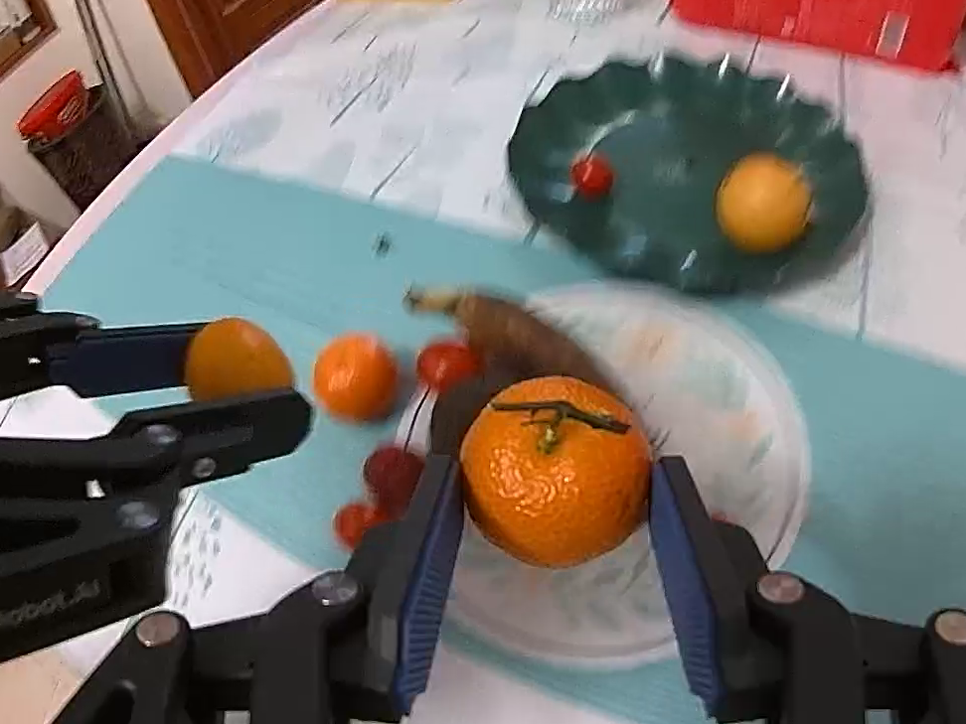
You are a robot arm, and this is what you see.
(1) need width of the tangerine @ (x=557, y=472)
(Unit: millimetres) Number only.
Solution: 37
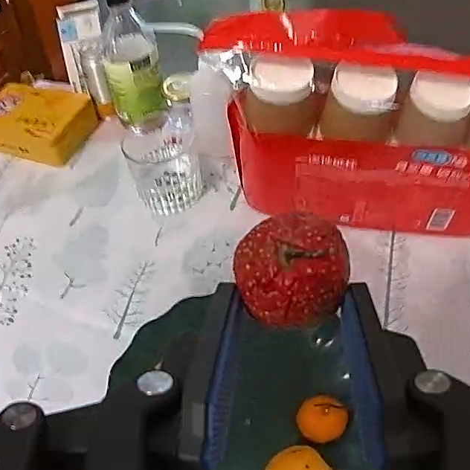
(2) need width of the speckled red apple @ (x=291, y=277)
(Unit: millimetres) Number only.
Solution: 30
